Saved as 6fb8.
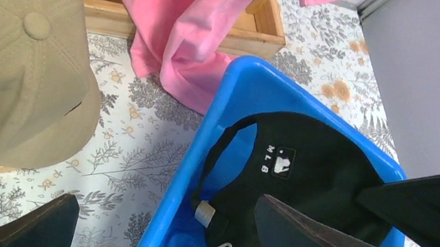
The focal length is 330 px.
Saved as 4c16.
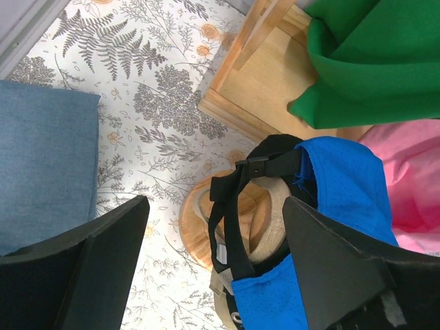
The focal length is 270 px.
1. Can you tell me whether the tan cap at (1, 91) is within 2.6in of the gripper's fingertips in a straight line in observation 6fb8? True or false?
False
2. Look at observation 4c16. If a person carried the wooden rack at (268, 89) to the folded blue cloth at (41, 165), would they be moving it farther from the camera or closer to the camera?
Closer
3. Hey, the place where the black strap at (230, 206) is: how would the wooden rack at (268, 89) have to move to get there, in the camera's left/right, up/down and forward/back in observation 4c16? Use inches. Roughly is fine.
3in left, 7in down, 11in back
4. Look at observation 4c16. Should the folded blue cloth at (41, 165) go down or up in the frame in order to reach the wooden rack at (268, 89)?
Up
